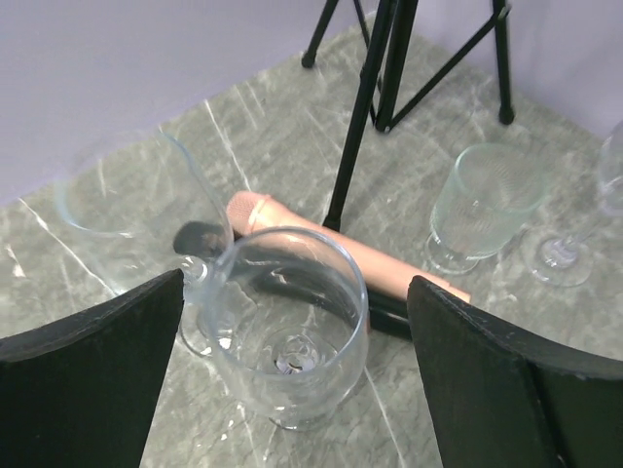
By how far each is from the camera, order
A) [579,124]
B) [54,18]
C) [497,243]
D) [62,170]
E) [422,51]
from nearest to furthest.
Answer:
[497,243], [54,18], [62,170], [579,124], [422,51]

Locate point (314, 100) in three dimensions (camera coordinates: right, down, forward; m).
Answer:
(0.006, -0.177, 0.497)

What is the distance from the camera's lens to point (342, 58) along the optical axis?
545mm

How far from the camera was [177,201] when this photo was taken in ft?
1.349

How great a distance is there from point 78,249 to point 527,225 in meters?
0.463

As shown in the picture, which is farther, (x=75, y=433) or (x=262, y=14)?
(x=262, y=14)

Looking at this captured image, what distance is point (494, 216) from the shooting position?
27.8cm

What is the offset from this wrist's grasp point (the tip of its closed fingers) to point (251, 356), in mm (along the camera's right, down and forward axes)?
(-45, 85, 178)

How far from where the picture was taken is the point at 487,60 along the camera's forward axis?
539 millimetres

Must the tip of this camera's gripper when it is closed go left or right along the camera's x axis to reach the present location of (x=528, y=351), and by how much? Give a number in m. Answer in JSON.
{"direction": "right", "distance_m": 0.050}

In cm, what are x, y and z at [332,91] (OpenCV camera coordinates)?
(3.0, -19.3, 50.7)

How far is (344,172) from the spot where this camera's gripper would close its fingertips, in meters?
0.208

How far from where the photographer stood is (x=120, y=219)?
398 mm

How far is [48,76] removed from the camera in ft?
1.211

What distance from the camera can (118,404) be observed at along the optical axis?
3.92 inches

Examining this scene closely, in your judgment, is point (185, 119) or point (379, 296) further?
point (185, 119)

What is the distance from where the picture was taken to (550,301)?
0.350m

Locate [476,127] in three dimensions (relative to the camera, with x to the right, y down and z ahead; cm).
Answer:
(20.7, -13.6, 47.1)

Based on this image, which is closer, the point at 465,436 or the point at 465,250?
the point at 465,436

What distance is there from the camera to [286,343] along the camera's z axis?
13.09 inches

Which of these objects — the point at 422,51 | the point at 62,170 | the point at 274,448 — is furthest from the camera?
the point at 422,51

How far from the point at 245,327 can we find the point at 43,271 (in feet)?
0.708

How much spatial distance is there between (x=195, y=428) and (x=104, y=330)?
0.246 metres

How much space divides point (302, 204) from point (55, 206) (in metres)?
0.269

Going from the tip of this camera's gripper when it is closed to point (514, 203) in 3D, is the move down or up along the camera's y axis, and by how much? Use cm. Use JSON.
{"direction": "up", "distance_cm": 4.4}

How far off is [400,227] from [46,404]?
1.164 feet

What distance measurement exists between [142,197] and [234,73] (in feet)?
0.699
